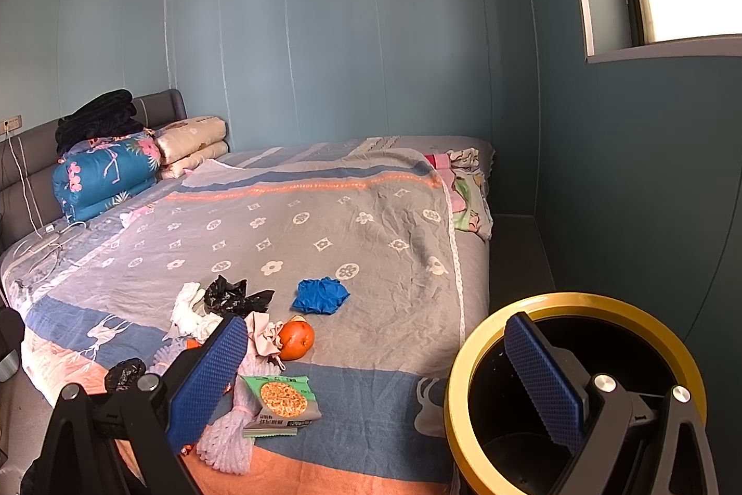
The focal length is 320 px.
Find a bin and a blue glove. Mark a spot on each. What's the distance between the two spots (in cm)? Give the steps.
Bin: pixel (492, 441), depth ≈ 26.4 cm
Blue glove: pixel (322, 295), depth ≈ 45.8 cm
Difference in the image plane ≈ 23.8 cm
Depth difference = 45.8 − 26.4 = 19.4 cm
Straight-line distance = √(difference in the image plane² + depth difference²) = √(23.8² + 19.4²) = 30.7 cm
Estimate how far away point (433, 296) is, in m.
0.453
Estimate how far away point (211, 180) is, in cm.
116.9
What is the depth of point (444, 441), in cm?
25.1
